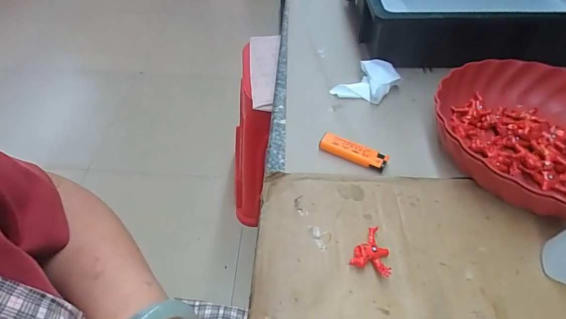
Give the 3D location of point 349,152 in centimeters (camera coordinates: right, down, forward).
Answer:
(7.8, -0.8, 42.3)

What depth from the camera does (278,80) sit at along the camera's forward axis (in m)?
0.531

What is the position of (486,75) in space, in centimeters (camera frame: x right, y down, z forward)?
(28.4, -11.7, 49.7)

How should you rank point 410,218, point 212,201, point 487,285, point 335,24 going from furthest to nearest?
point 212,201
point 335,24
point 410,218
point 487,285

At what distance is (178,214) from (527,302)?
1.296 metres

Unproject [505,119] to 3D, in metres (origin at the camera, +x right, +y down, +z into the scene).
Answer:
(0.282, -0.051, 0.452)

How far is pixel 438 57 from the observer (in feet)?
1.947

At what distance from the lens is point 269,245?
1.128 feet

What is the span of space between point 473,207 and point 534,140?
124 mm

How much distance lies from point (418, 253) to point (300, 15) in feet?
2.968

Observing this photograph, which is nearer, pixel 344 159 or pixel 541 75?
pixel 344 159

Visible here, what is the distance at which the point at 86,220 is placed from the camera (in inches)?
11.35

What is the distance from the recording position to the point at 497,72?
0.497m

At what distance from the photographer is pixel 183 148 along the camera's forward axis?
219.8 centimetres

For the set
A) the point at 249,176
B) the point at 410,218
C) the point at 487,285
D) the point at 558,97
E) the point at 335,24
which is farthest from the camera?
the point at 249,176

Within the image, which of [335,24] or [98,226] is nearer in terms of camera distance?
[98,226]

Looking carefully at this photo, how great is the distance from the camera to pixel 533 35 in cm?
53.3

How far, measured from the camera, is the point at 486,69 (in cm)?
49.1

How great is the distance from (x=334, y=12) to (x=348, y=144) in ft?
2.313

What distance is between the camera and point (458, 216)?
37.4 centimetres

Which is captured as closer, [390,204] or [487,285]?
[487,285]

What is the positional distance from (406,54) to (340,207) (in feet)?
1.131

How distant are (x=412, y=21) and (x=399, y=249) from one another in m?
0.320
